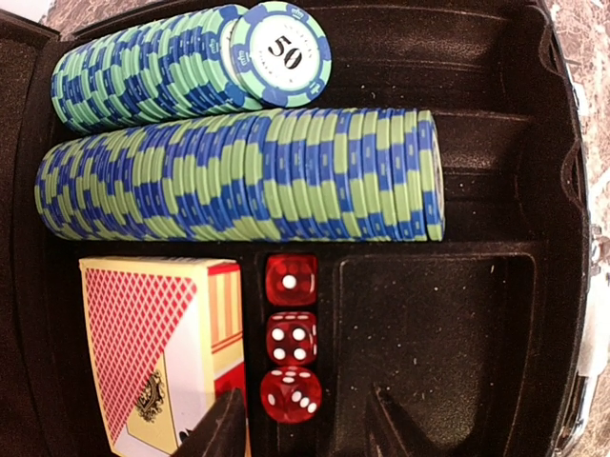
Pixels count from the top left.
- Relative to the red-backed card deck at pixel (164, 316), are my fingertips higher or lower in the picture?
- lower
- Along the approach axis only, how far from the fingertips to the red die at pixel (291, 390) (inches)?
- 0.3 in
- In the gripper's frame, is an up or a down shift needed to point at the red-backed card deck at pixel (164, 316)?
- up
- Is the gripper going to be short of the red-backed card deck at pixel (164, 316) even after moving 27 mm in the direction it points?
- no
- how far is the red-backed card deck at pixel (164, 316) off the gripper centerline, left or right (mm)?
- left by 43 mm
